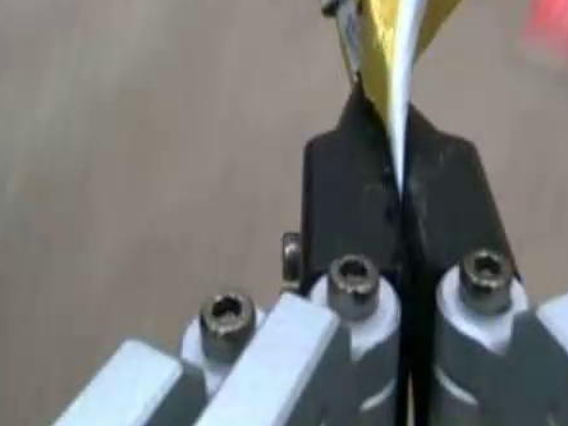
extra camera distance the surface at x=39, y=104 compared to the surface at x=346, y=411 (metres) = 0.334
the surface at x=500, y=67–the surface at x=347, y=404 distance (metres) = 0.428
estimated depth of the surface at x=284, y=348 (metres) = 0.079
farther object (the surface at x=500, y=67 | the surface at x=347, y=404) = surface at x=500, y=67
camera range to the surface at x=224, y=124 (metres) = 0.421
